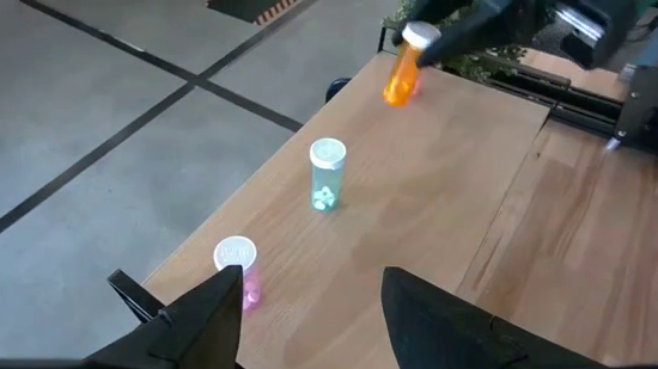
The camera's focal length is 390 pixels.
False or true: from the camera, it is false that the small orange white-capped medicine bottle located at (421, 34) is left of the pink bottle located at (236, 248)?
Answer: true
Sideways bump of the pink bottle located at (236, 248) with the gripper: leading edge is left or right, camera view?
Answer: left
